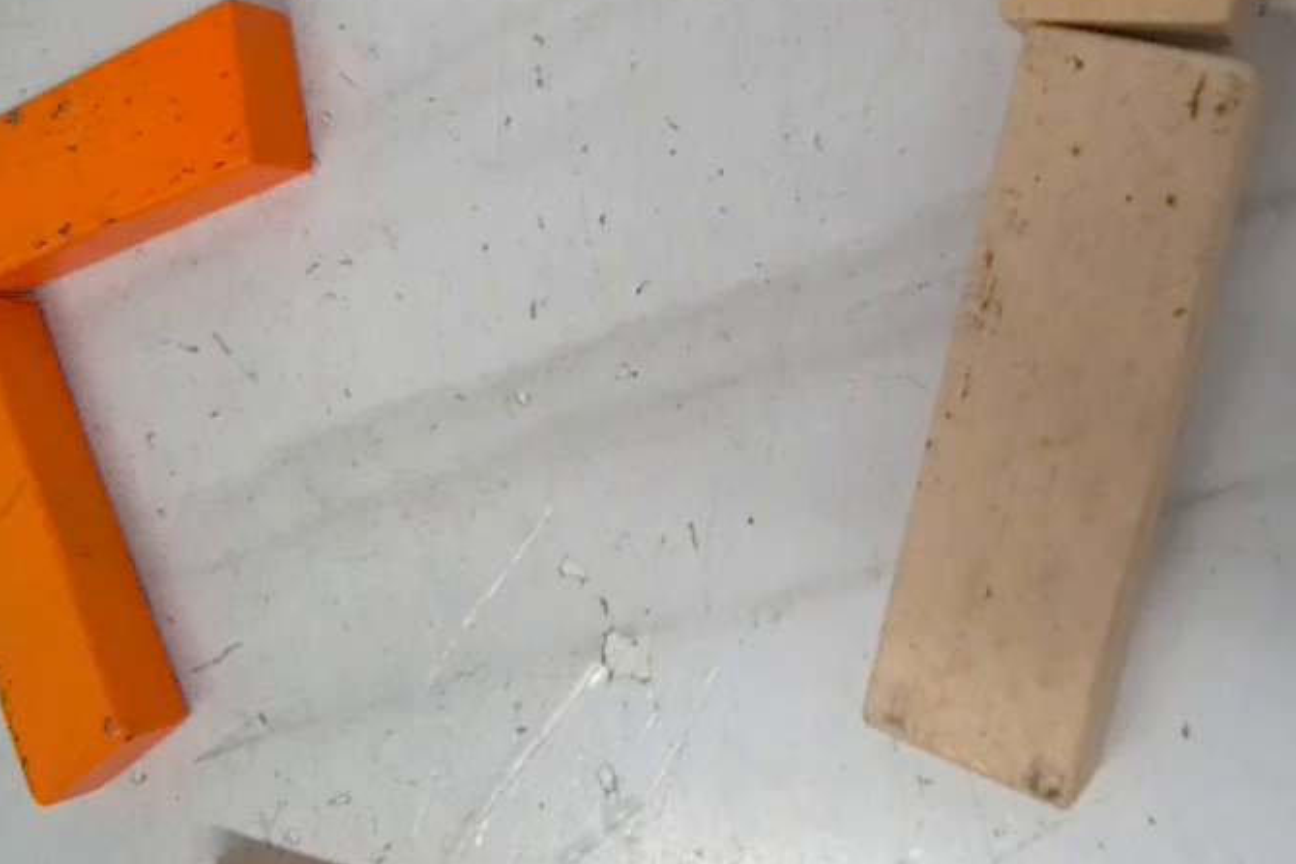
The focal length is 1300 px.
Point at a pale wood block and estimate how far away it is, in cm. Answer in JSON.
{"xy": [1126, 122], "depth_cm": 16.1}
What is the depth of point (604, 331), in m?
0.21
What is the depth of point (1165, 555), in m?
0.17
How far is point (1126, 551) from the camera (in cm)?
15.9
